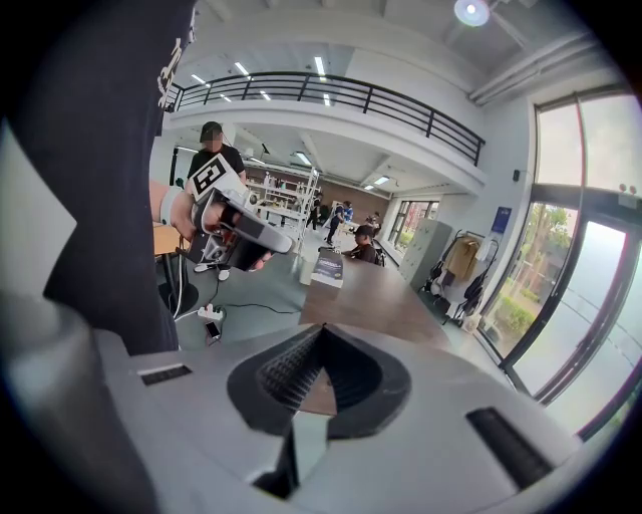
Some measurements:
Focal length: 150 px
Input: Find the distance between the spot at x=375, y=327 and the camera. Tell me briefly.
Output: The z-distance from the camera to the spot at x=375, y=327 is 61.8 cm.
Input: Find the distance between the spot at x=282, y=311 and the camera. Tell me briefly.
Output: The z-distance from the camera to the spot at x=282, y=311 is 157.7 cm.
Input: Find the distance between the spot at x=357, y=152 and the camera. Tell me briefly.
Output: The z-distance from the camera to the spot at x=357, y=152 is 359.2 cm.
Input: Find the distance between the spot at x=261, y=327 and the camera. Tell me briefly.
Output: The z-distance from the camera to the spot at x=261, y=327 is 129.2 cm.
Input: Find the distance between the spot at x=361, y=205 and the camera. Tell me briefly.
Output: The z-distance from the camera to the spot at x=361, y=205 is 586.0 cm.
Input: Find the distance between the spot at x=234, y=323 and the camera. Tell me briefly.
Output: The z-distance from the camera to the spot at x=234, y=323 is 121.7 cm.
